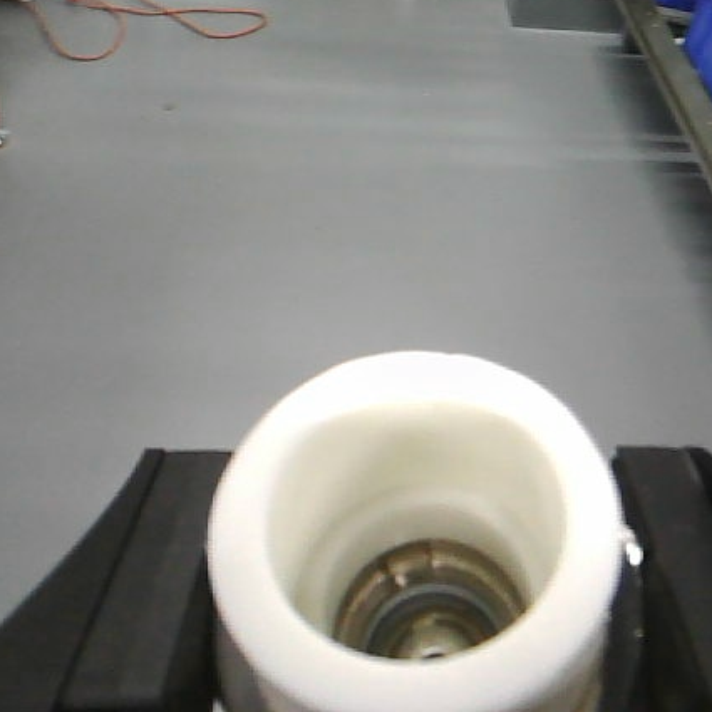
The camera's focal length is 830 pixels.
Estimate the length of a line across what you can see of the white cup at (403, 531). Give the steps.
Physical span ~ 4.8 cm
Opposite edges: (208, 531), (624, 531)
Span in the image = 624 - 208 = 416 px
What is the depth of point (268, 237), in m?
1.808
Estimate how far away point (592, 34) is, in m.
2.575
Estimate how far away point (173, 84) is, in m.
2.181
